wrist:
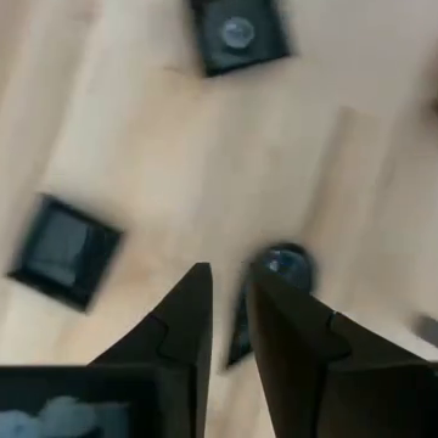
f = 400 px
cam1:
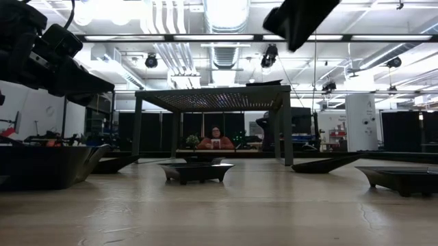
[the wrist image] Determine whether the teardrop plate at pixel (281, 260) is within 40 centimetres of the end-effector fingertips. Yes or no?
Yes.
